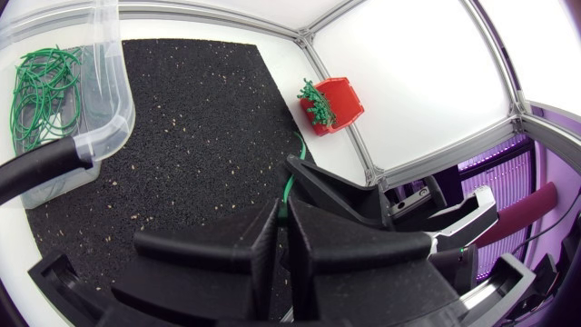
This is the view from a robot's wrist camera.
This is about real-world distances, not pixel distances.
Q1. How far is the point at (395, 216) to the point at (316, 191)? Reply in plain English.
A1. Estimated: 0.068 m.

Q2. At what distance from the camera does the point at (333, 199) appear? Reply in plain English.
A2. I'd estimate 0.133 m.

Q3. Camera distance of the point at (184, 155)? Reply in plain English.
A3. Close to 0.292 m.

